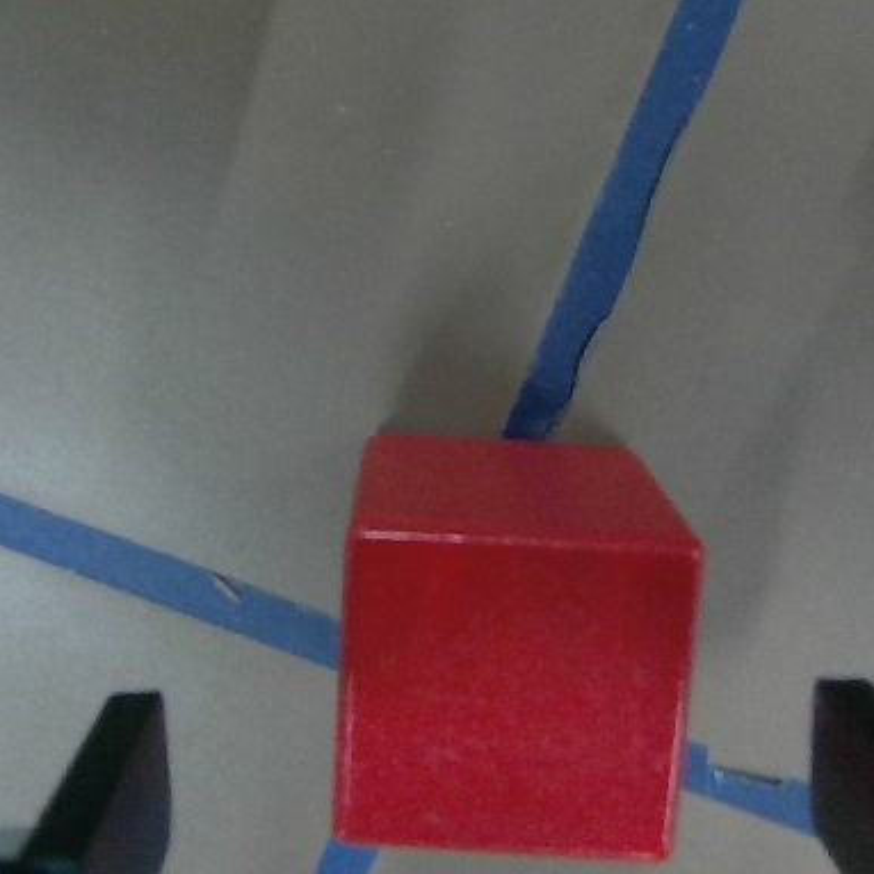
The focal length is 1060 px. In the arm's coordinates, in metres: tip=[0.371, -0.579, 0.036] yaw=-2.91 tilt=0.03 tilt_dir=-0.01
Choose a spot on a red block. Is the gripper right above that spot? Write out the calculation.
Red block: pixel (523, 583)
Spot straight below the gripper: (482, 708)
Offset right in the picture ≈ 0.006 m
Offset up in the picture ≈ 0.023 m
Picture right, in the arm's axes = (cos(yaw), sin(yaw)) = (cos(-2.91), sin(-2.91)) = (-0.973, -0.230)
Picture up, in the arm's axes = (-sin(yaw), cos(yaw)) = (0.230, -0.973)
Move = offset right * picture right + offset up * picture up = 0.006 * (-0.973, -0.230) + 0.023 * (0.230, -0.973) = (-0.001, -0.024) m
Target = tip + move = (0.371, -0.579) + (-0.001, -0.024) = (0.370, -0.603) m
Distance to move = sqrt((-0.001)^2 + (-0.024)^2) = 0.024 m
Lined up (within 0.02 m)? 0.024 >= 0.02, so no
